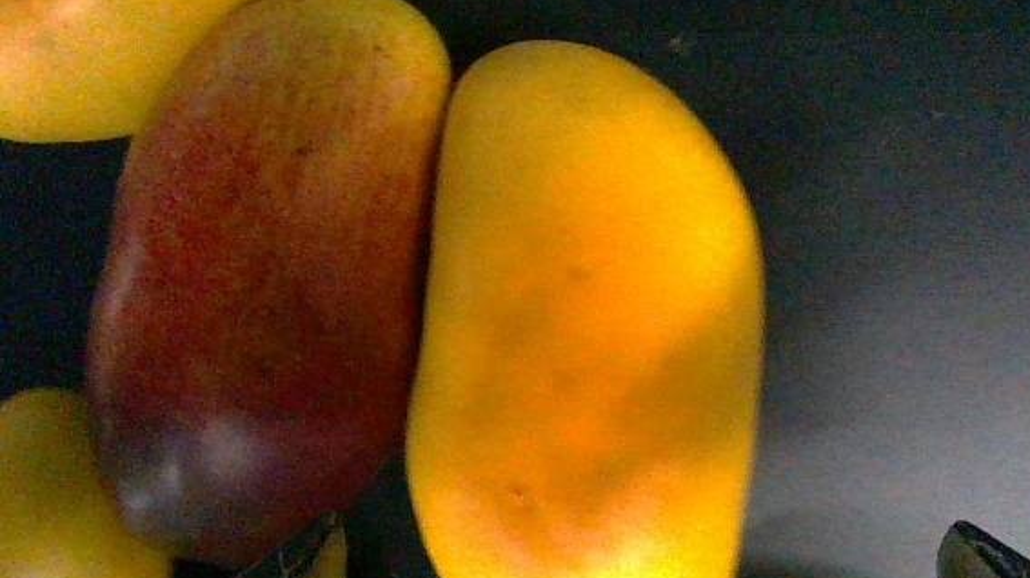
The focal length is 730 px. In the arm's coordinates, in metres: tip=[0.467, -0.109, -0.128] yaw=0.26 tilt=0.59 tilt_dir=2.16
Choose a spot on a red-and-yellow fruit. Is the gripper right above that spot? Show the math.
Red-and-yellow fruit: pixel (264, 264)
Going straight down, the gripper lands at: (647, 530)
Offset right in the picture ≈ -0.065 m
Offset up in the picture ≈ 0.041 m
Picture right, in the arm's axes = (cos(yaw), sin(yaw)) = (cos(0.26), sin(0.26)) = (0.966, 0.257)
Picture up, in the arm's axes = (-sin(yaw), cos(yaw)) = (-0.257, 0.966)
Move = offset right * picture right + offset up * picture up = -0.065 * (0.966, 0.257) + 0.041 * (-0.257, 0.966) = (-0.073, 0.023) m
Target = tip + move = (0.467, -0.109) + (-0.073, 0.023) = (0.394, -0.086) m
Length of the move = sqrt((-0.073)^2 + 0.023^2) = 0.077 m
Lined up (within 0.02 m)? 0.077 >= 0.02, so no
